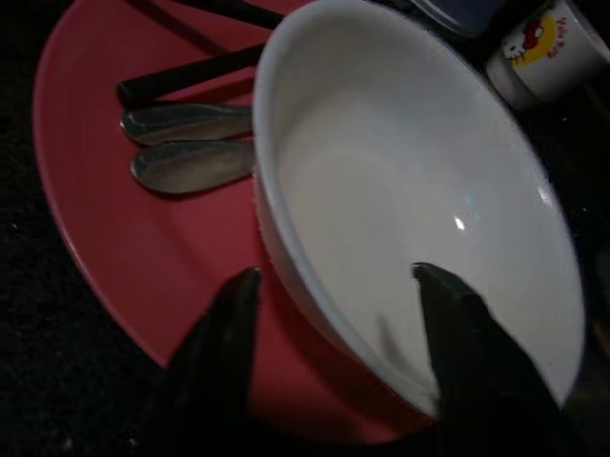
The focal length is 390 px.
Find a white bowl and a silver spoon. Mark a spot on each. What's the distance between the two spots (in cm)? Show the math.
White bowl: at (395, 164), depth: about 19.0 cm
Silver spoon: at (181, 167), depth: about 13.9 cm
Gap in the image plane: about 8.9 cm
Depth gap = 19.0 - 13.9 = 5.1 cm
Total distance = sqrt(gap in the image plane^2 + depth gap^2) = sqrt(8.9^2 + 5.1^2) = 10.3 cm
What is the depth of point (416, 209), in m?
0.188
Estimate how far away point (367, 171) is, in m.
0.181
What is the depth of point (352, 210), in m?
0.167
